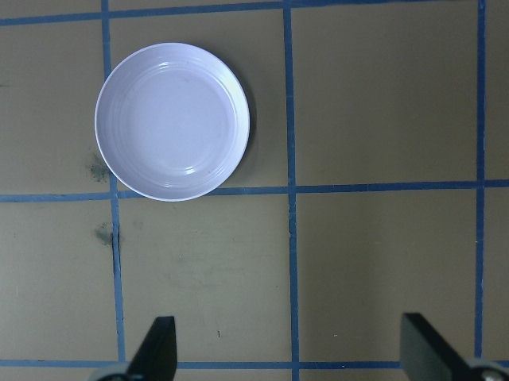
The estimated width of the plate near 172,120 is 19.9 cm.
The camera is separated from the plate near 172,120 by 48.6 cm.
